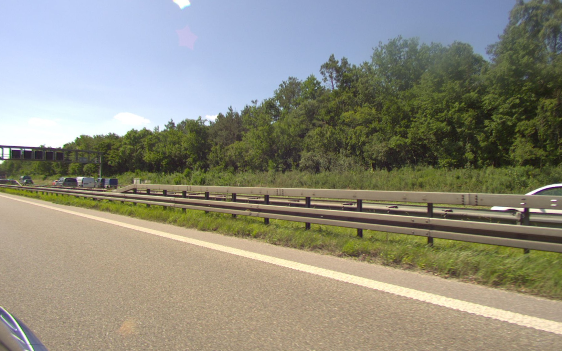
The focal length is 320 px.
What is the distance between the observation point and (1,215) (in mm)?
12488

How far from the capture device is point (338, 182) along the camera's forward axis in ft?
109

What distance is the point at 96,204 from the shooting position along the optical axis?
48.1 ft

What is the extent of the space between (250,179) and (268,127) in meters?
7.37

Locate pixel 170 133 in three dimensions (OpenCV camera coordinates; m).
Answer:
(-22.54, -8.37, 65.50)

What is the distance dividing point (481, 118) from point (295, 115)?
26950mm

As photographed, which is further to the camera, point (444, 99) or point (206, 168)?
point (206, 168)

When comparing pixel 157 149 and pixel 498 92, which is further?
pixel 157 149

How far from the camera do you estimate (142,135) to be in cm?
7407

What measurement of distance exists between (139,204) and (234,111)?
52.4 meters

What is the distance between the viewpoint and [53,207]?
15.8 meters

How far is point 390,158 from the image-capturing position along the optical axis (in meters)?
33.8

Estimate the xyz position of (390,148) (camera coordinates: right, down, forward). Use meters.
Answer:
(11.30, -2.75, 33.56)

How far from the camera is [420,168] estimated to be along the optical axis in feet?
101

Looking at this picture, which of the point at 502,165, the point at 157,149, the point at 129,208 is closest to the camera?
the point at 129,208

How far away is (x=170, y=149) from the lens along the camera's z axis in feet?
201

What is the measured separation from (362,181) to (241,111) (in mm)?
38280

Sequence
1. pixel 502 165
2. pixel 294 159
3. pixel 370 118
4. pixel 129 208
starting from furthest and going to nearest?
pixel 294 159
pixel 370 118
pixel 502 165
pixel 129 208

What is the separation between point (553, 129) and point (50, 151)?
3393 inches

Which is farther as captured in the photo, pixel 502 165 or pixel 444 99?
pixel 444 99

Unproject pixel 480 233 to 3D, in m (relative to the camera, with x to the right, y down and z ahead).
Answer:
(2.89, 0.82, 4.73)

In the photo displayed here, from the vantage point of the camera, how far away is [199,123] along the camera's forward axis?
58704mm

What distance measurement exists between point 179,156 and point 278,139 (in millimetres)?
24407
